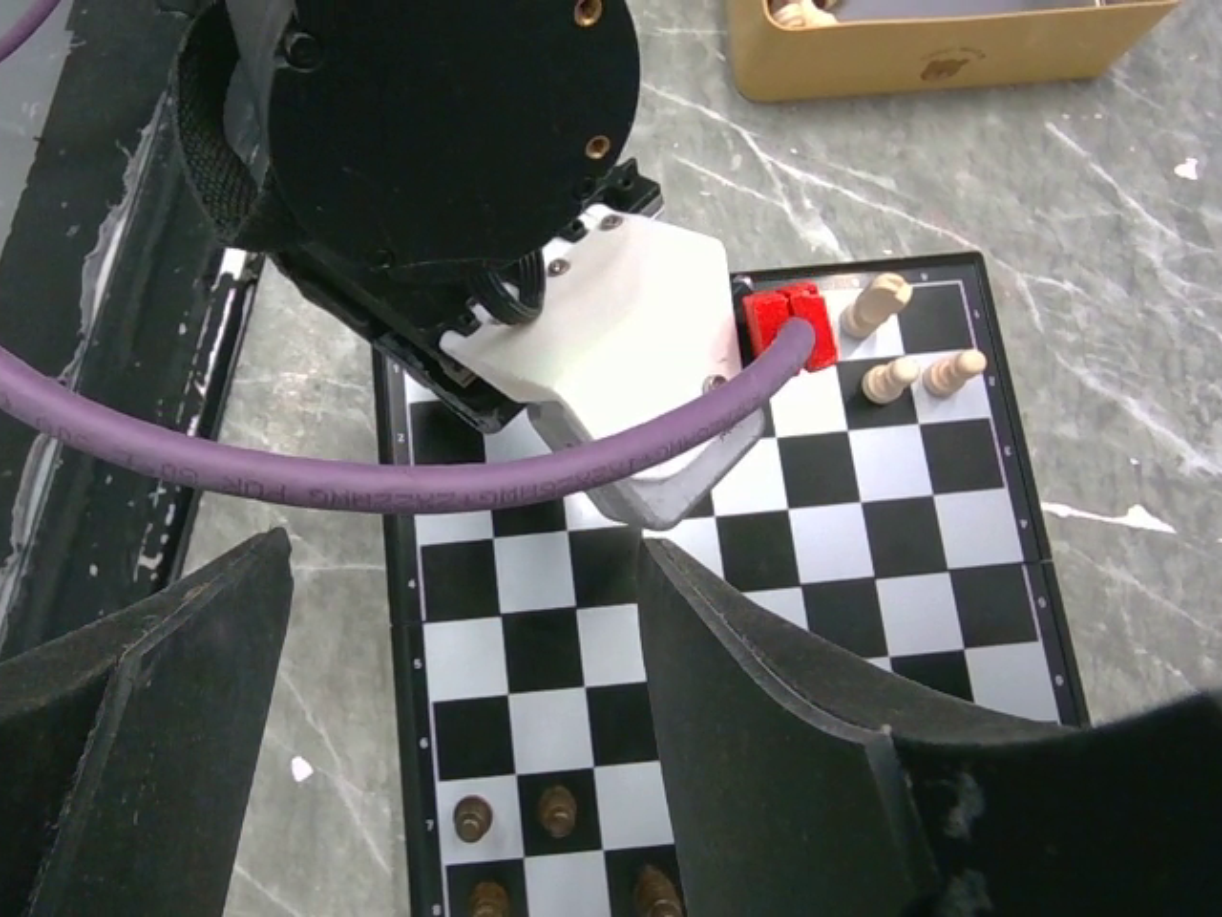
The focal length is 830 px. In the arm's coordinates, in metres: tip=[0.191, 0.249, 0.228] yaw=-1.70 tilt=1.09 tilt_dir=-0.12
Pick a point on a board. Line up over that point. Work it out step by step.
Board: at (865, 526)
Where the gripper would land: (489, 607)
Gap right in the image ≈ 0.160 m
Gap up in the image ≈ 0.034 m
Image right, in the arm's axes = (cos(yaw), sin(yaw)) = (cos(-1.70), sin(-1.70)) = (-0.129, -0.992)
Image up, in the arm's axes = (-sin(yaw), cos(yaw)) = (0.992, -0.129)
Move = gap right · image right + gap up · image up = 0.160 · (-0.129, -0.992) + 0.034 · (0.992, -0.129) = (0.013, -0.163) m
Goal = tip + move = (0.191, 0.249) + (0.013, -0.163) = (0.204, 0.086) m
Distance to move = √(0.013² + (-0.163)²) = 0.164 m
Lined up already (within 0.02 m)? 0.164 ≥ 0.02, so no
